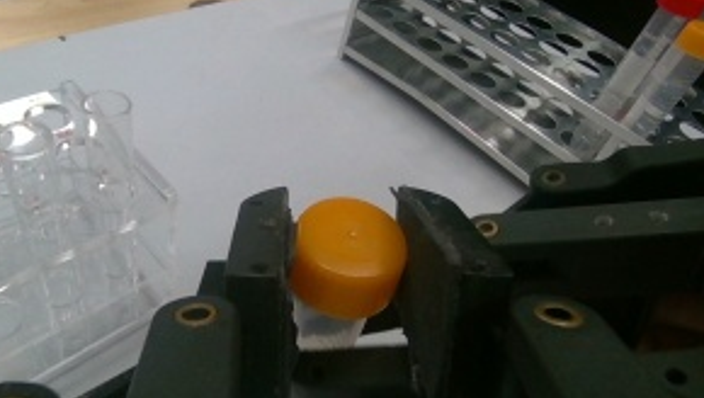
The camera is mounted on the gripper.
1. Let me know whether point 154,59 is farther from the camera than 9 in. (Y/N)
Y
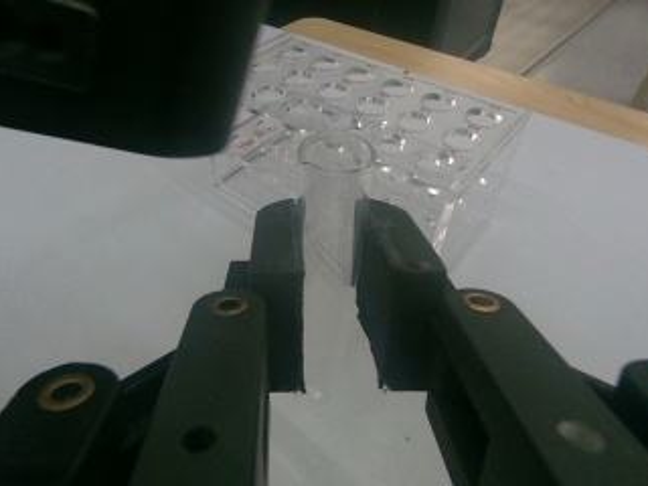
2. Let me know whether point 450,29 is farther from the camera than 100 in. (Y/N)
N
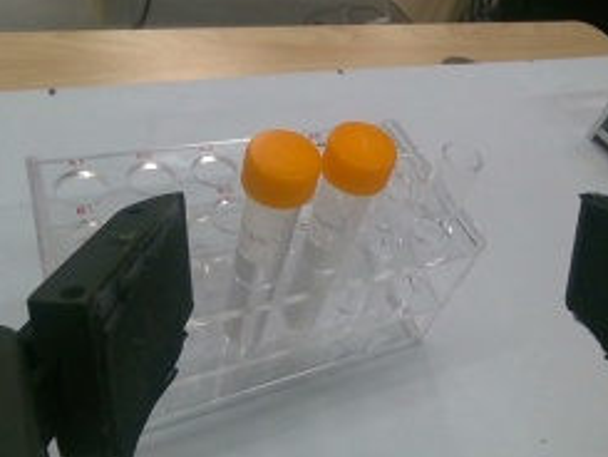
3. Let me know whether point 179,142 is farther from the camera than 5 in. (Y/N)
Y
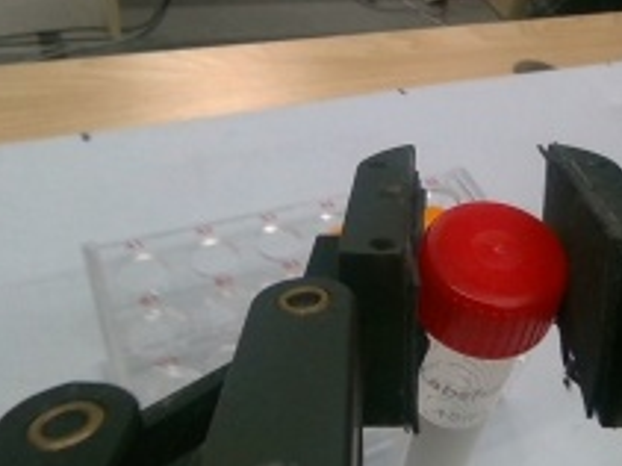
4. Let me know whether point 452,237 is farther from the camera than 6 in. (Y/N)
N
